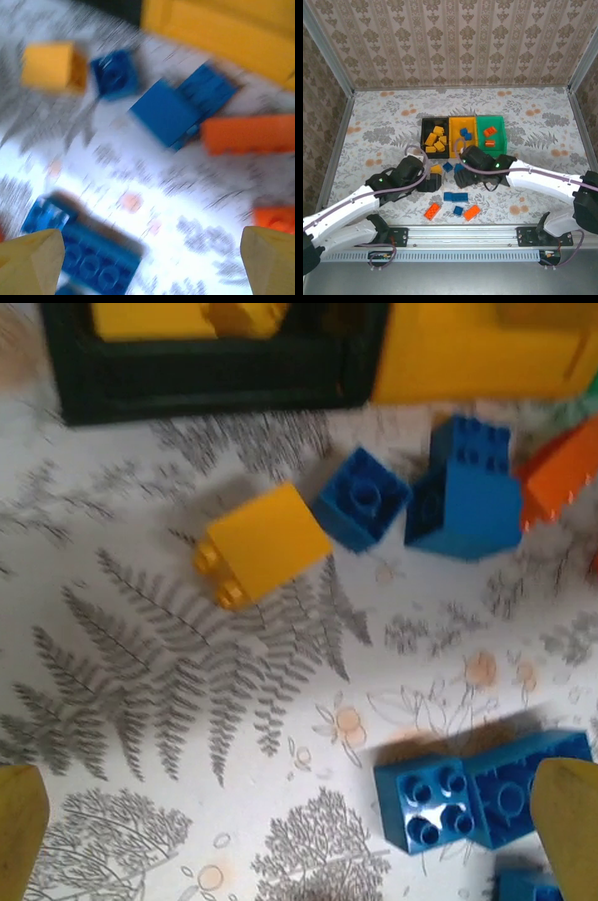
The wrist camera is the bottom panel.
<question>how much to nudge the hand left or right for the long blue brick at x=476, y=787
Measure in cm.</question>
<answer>right 7.9 cm</answer>
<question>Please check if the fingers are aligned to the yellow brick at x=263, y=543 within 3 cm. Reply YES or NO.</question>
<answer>YES</answer>
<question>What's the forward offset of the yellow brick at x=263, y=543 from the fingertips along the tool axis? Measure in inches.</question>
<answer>3.9 in</answer>
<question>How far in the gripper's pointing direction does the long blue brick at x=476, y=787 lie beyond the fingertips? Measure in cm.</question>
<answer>7.7 cm</answer>
